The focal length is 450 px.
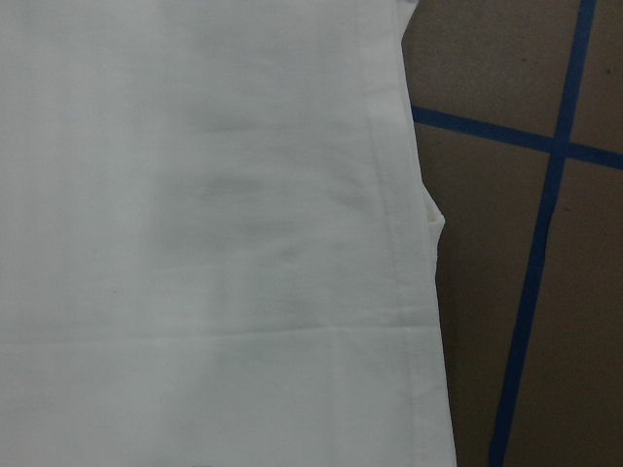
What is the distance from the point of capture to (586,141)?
11.19 inches

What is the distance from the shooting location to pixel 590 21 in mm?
292

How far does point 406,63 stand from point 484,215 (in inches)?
4.30

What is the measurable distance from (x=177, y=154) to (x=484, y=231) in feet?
0.628

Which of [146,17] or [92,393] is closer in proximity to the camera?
[92,393]

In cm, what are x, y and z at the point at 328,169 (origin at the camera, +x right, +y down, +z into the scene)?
(0.9, -3.7, 26.7)

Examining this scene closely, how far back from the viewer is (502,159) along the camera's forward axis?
11.16 inches

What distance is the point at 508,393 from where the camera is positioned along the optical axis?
0.883 ft

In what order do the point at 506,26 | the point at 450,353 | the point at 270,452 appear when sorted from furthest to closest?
1. the point at 506,26
2. the point at 450,353
3. the point at 270,452

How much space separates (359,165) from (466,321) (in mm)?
115

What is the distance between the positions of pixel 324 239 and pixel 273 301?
46mm

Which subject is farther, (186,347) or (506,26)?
(506,26)

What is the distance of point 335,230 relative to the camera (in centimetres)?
26.3

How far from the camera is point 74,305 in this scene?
0.846 ft

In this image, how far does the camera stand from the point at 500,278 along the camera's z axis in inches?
10.87

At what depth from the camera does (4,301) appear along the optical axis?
0.263 meters

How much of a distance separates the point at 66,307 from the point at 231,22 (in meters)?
0.195

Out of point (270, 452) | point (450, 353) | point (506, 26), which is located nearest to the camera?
point (270, 452)

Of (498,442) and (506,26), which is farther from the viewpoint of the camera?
(506,26)

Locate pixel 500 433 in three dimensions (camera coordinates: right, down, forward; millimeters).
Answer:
(112, 120, 267)

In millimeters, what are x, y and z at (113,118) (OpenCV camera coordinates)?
(-119, -68, 268)

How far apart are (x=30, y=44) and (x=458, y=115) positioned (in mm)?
271

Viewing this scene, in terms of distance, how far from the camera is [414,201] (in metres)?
0.264
